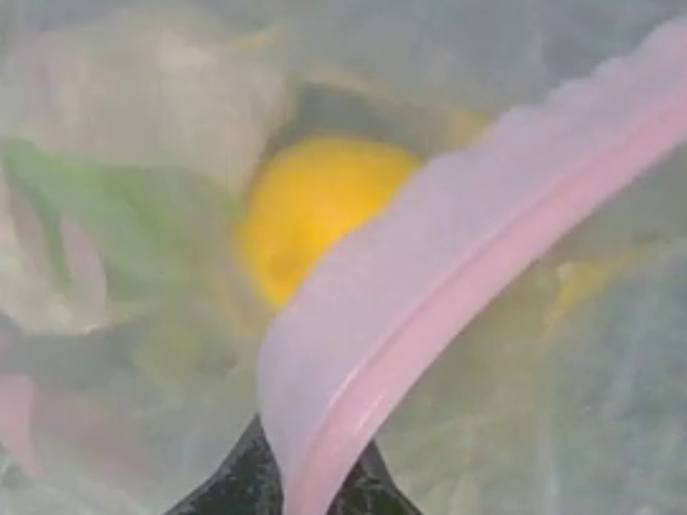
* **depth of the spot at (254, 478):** 0.11 metres
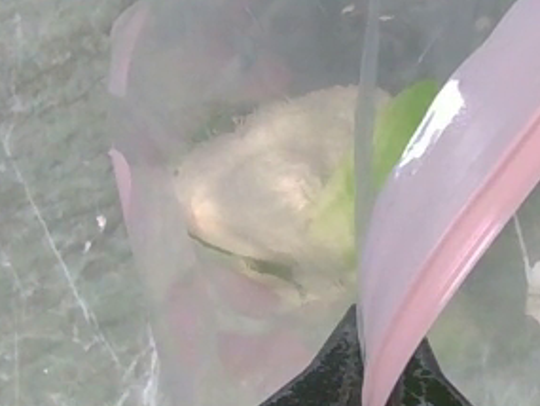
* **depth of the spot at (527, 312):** 0.39 metres
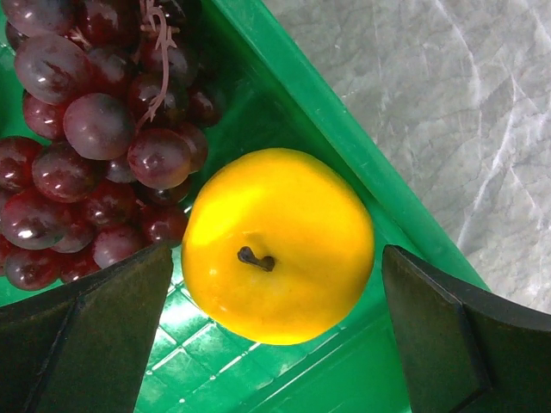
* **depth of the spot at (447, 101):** 0.18 metres
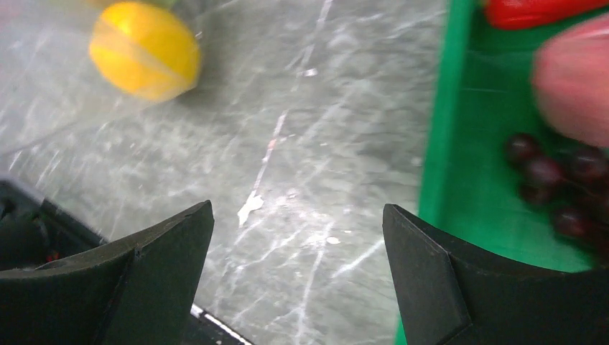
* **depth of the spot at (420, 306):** 0.10 metres
